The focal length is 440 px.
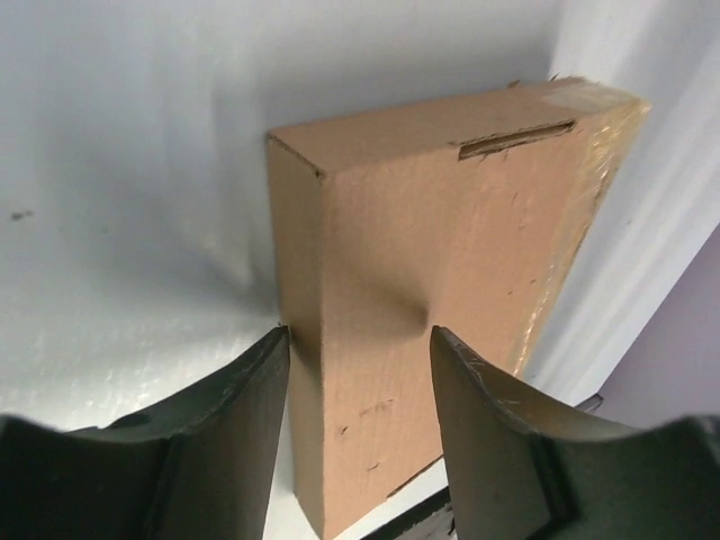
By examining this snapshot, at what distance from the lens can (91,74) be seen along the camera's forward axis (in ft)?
0.277

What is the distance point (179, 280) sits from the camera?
0.121m

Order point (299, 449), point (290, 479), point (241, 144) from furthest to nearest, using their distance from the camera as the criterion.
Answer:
point (290, 479) → point (299, 449) → point (241, 144)

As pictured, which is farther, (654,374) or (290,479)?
(654,374)

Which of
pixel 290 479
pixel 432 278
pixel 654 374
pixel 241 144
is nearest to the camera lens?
pixel 241 144

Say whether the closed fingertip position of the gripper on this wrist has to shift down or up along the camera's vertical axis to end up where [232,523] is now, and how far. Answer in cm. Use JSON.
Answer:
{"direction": "down", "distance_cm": 3.1}

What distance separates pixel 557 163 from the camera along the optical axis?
146 mm

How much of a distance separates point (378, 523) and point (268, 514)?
0.560ft

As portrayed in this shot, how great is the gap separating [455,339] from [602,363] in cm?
57.1

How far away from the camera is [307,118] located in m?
0.119

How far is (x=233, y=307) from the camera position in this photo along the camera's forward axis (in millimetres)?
139

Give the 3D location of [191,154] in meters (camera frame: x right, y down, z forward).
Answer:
(-0.041, -0.029, 0.105)

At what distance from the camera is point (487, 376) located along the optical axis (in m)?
0.098

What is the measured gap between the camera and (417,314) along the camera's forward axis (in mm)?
148

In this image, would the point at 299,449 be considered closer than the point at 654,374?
Yes

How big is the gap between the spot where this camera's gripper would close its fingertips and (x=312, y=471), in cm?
7.9

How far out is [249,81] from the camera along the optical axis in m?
0.104

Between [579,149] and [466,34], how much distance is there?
54mm

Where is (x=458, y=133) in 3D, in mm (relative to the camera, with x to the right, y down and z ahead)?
(26, -38, 120)

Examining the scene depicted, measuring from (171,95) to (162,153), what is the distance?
0.013 metres

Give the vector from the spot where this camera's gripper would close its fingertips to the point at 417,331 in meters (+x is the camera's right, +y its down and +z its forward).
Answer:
(0.021, 0.002, 0.005)

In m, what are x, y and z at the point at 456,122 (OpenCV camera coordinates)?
(0.027, -0.044, 0.126)

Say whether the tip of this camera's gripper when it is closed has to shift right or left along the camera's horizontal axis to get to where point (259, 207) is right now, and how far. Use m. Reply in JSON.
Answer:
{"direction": "left", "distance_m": 0.028}

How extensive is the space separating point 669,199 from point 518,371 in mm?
258

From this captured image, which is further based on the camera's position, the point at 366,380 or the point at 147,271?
the point at 366,380

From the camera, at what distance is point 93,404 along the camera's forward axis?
0.412ft

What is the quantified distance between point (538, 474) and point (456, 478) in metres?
0.058
